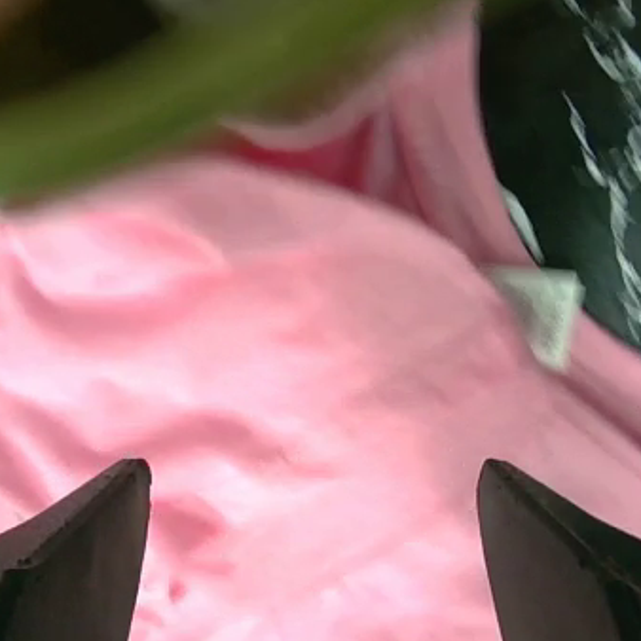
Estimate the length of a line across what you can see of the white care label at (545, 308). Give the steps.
Physical span ~ 2.2 cm
Opposite edges: (522, 322), (583, 287)
Span in pixels = sqrt((583 - 522)**2 + (322 - 287)**2) = 70 px
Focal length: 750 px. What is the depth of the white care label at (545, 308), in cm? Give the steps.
Distance from the camera = focal length * physical span / span in pixels = 750 * 2.2 / 70 = 23.6 cm
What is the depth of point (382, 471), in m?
0.269
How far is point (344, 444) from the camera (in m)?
0.268
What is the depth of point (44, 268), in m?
0.261
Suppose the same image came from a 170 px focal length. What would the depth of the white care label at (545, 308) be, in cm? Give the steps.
Distance from the camera = focal length * physical span / span in pixels = 170 * 2.2 / 70 = 5.3 cm
